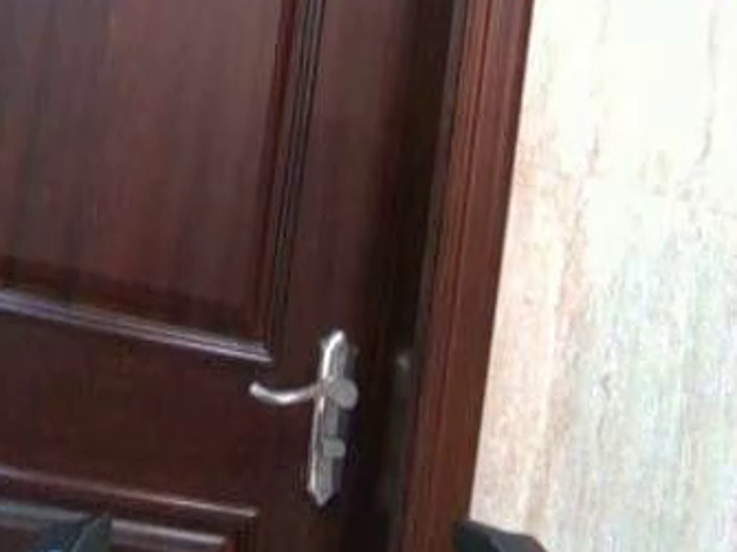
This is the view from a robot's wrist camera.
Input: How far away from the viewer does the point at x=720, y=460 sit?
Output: 83.5cm
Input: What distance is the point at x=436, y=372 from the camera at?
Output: 71.3cm
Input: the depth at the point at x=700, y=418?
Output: 82.7cm
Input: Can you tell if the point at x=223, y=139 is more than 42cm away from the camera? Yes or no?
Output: yes
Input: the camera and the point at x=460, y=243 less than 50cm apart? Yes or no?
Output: no
